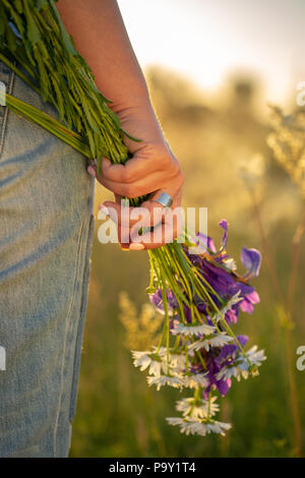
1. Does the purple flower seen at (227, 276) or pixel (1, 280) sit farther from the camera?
the purple flower seen at (227, 276)
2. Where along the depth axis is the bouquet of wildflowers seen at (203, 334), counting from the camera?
around 69.6 cm
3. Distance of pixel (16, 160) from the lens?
around 57.9 cm
